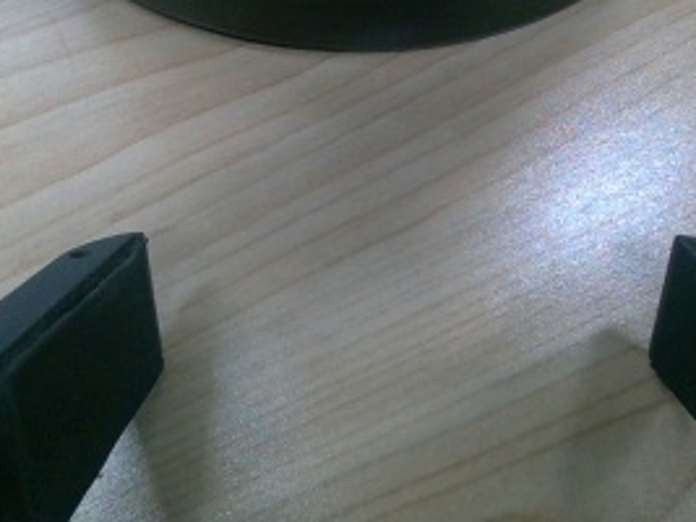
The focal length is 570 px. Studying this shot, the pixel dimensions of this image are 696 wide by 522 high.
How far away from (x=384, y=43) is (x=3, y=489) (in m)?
0.13

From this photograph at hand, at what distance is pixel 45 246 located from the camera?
0.434ft

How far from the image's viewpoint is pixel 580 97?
14.4cm

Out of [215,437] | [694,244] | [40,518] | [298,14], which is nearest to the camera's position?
[40,518]

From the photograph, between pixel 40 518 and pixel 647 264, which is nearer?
pixel 40 518

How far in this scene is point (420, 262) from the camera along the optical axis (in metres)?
0.13

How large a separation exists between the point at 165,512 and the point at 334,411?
0.04 m

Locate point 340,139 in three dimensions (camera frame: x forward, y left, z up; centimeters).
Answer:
(14.1, 0.2, 3.0)

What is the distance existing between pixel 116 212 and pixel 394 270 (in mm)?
67

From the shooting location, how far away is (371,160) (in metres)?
0.14

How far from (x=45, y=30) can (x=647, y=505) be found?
7.36 inches

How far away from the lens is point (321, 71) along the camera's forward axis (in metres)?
0.15

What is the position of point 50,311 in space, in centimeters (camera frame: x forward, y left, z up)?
(7.2, 3.7, -0.6)

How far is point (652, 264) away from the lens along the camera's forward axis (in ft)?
0.41

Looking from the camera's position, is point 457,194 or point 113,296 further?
point 457,194

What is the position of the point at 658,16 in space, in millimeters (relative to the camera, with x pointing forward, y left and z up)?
(155, -87, 68)

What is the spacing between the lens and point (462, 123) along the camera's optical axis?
0.466 ft

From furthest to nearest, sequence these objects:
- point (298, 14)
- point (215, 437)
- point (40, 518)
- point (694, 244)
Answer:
point (298, 14)
point (215, 437)
point (694, 244)
point (40, 518)

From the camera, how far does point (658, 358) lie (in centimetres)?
9.8

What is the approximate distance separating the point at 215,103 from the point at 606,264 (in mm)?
104

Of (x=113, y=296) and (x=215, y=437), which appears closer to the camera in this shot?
(x=113, y=296)

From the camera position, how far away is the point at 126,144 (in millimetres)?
143
